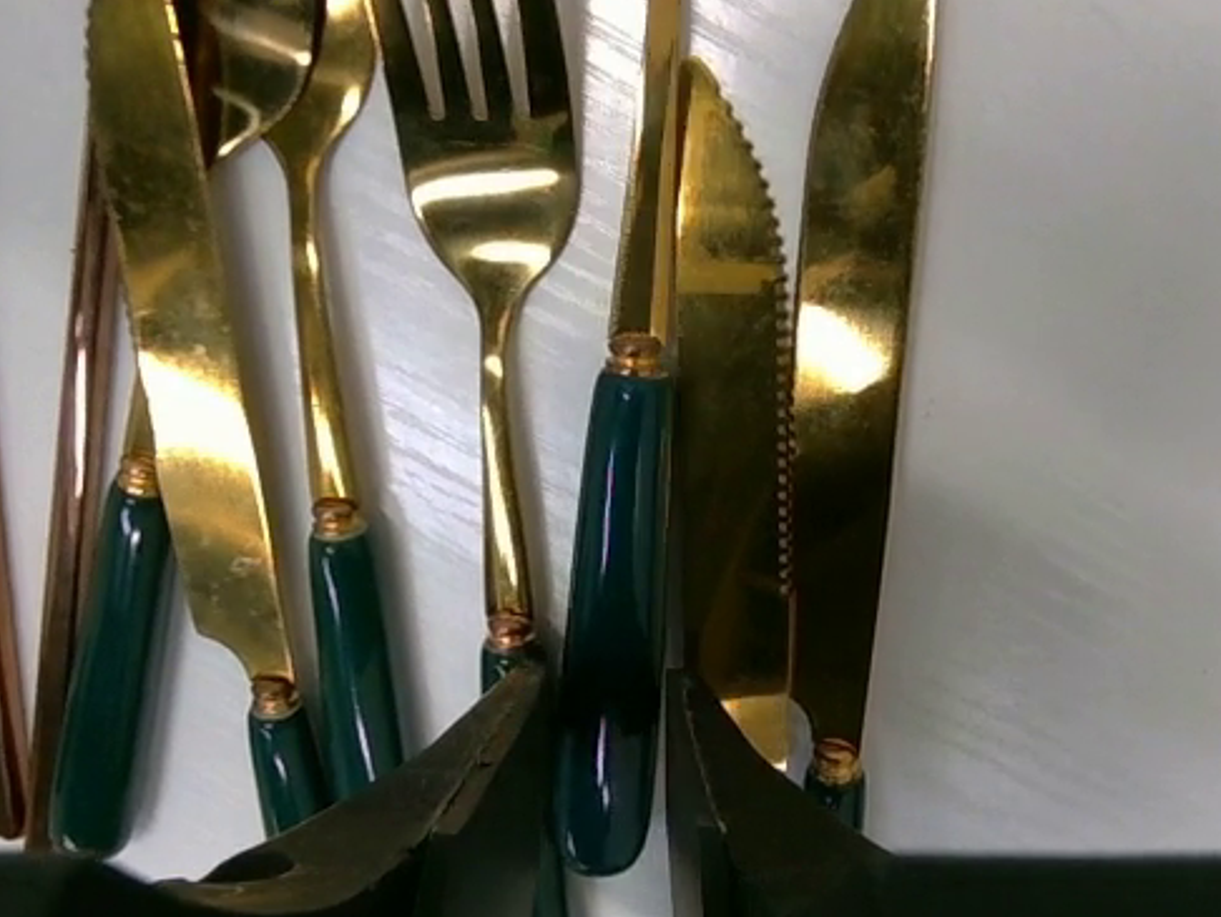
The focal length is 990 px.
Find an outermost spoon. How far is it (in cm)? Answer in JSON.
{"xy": [360, 729], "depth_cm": 15.9}
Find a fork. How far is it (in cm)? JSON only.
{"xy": [496, 189], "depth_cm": 12.8}
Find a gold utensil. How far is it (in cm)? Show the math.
Location: (868, 139)
Edge pixels: (796, 386), (899, 395)
Size in pixels = sqrt((899 - 796)^2 + (395 - 386)^2) = 103 px
True size ≈ 1.3 cm
Distance from the camera = focal length * true size / size in pixels = 990 * 1.3 / 103 = 12.5 cm
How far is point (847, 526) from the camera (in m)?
0.137
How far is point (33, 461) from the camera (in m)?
0.160
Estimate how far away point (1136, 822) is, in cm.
15.2
